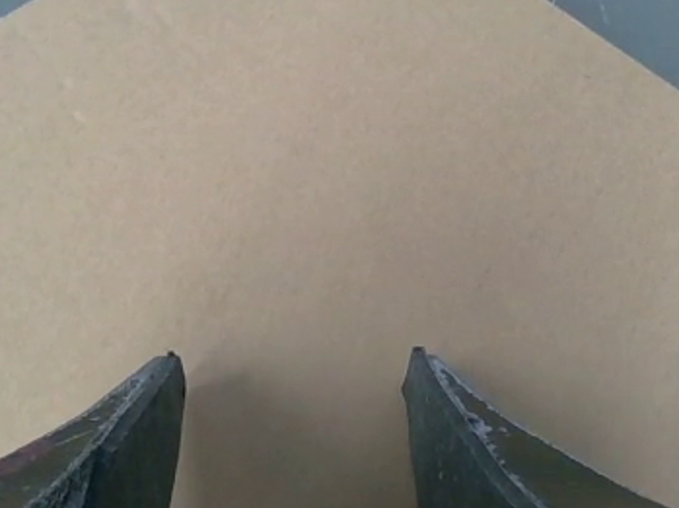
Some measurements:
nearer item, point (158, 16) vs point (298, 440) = point (298, 440)
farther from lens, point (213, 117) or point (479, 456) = point (213, 117)
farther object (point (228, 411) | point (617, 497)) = point (228, 411)
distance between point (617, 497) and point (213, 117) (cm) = 14.2
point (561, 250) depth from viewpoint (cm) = 17.5
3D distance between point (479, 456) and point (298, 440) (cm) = 7.0
